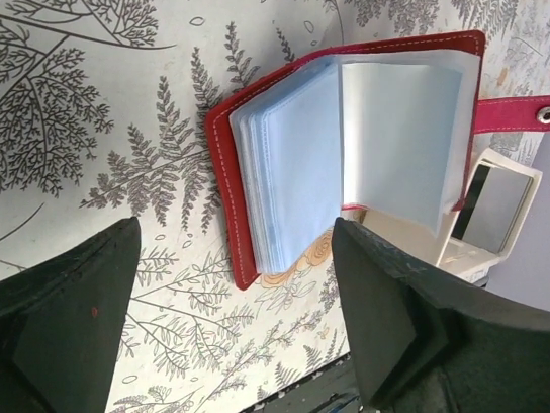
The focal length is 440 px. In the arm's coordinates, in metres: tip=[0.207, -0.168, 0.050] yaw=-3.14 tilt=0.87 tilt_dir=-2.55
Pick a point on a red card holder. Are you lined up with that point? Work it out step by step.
Red card holder: at (536, 113)
Going straight down, the gripper lands at: (165, 189)
Offset right in the picture ≈ 0.187 m
Offset up in the picture ≈ 0.011 m
Picture right, in the arm's axes = (cos(yaw), sin(yaw)) = (cos(-3.14), sin(-3.14)) = (-1.000, -0.002)
Picture up, in the arm's axes = (-sin(yaw), cos(yaw)) = (0.002, -1.000)
Move = offset right * picture right + offset up * picture up = 0.187 * (-1.000, -0.002) + 0.011 * (0.002, -1.000) = (-0.187, -0.011) m
Target = tip + move = (0.207, -0.168) + (-0.187, -0.011) = (0.020, -0.179) m
Length of the move = sqrt((-0.187)^2 + (-0.011)^2) = 0.187 m
Lined up (within 0.02 m)? 0.187 >= 0.02, so no
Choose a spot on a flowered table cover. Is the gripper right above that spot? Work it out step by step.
Flowered table cover: at (32, 51)
Going straight down, the gripper lands at: (165, 189)
Offset right in the picture ≈ -0.042 m
Offset up in the picture ≈ 0.059 m
Picture right, in the arm's axes = (cos(yaw), sin(yaw)) = (cos(-3.14), sin(-3.14)) = (-1.000, -0.002)
Picture up, in the arm's axes = (-sin(yaw), cos(yaw)) = (0.002, -1.000)
Move = offset right * picture right + offset up * picture up = -0.042 * (-1.000, -0.002) + 0.059 * (0.002, -1.000) = (0.042, -0.059) m
Target = tip + move = (0.207, -0.168) + (0.042, -0.059) = (0.249, -0.227) m
Length of the move = sqrt(0.042^2 + (-0.059)^2) = 0.072 m
Lined up (within 0.02 m)? 0.072 >= 0.02, so no
